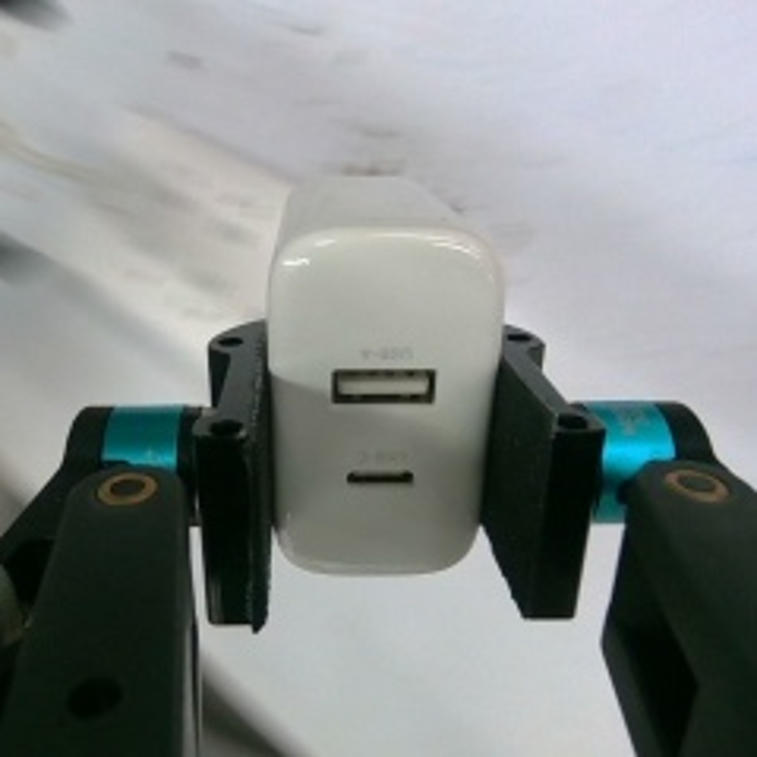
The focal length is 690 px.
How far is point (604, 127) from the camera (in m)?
0.273
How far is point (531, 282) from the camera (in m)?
0.280
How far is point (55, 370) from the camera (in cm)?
40.0
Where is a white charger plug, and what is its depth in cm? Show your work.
Location: (383, 320)
Edge pixels: (272, 375), (493, 375)
Size in the image = 493 − 272 = 221 px
Real size ≈ 3.2 cm
Depth = focal length × real size ÷ size in the image = 690 × 3.2 ÷ 221 = 10.0 cm
